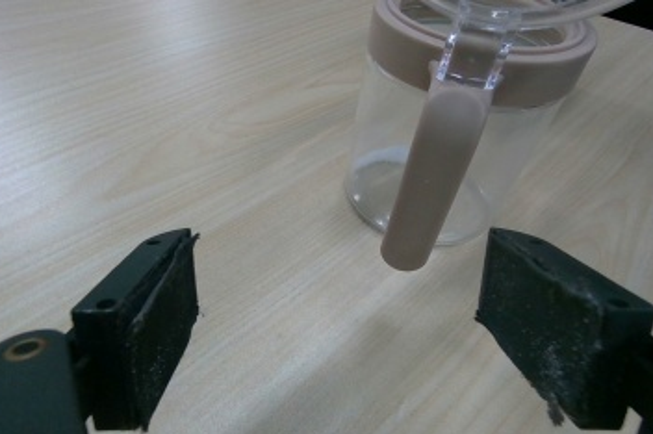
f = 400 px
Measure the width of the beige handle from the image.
17 mm
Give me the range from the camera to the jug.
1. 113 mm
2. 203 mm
1.
